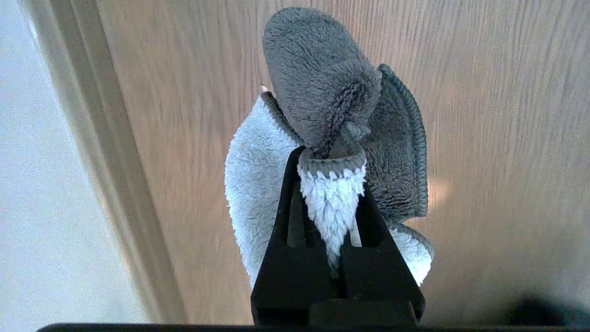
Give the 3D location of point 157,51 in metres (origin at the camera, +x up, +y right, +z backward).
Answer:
(0.132, -0.149, -0.328)

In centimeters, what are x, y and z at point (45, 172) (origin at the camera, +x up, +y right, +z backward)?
(0.0, -23.5, -28.4)

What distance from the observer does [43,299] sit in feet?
0.978

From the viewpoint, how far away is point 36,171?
274 millimetres

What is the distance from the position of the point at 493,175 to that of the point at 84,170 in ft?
1.575

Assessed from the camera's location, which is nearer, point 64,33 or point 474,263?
point 64,33

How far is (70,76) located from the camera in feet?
0.953

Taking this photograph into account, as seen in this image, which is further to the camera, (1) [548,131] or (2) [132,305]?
(2) [132,305]

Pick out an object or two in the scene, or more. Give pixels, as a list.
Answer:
- small grey-blue fleece cloth (322, 115)

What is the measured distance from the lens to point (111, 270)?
38.9 cm

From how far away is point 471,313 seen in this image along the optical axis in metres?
0.501

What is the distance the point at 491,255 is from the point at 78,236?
0.539 metres

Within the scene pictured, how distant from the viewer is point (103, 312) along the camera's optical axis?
0.383 metres

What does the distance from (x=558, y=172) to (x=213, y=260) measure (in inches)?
19.36

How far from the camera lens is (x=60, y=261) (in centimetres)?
31.2

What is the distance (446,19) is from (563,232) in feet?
1.097

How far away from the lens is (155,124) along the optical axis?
37.3 centimetres

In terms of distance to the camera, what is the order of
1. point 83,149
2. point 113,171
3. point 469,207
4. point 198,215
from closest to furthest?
point 83,149 → point 113,171 → point 469,207 → point 198,215
